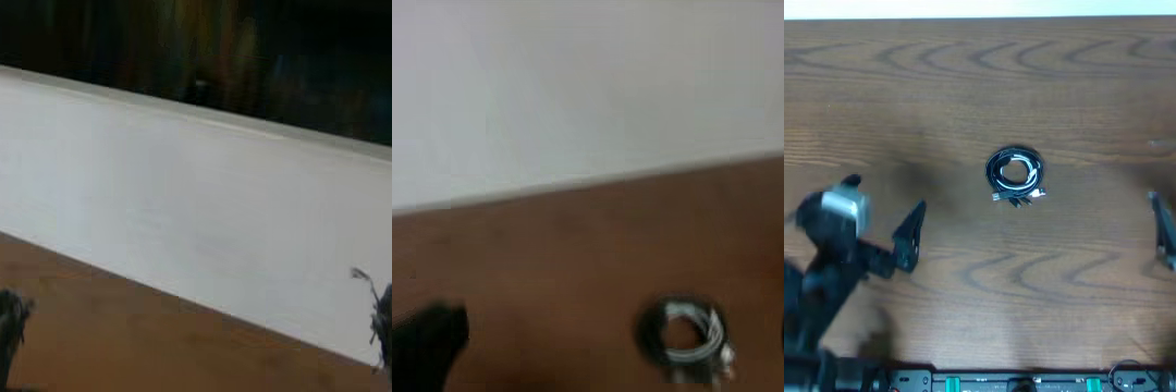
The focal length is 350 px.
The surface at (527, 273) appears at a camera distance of 21.0 in.
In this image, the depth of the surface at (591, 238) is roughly 23.6 in.
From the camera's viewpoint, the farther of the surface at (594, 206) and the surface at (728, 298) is the surface at (594, 206).
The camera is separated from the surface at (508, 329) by 18.1 in.
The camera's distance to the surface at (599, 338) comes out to 17.6 in.
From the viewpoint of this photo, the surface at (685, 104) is 27.2 in away.
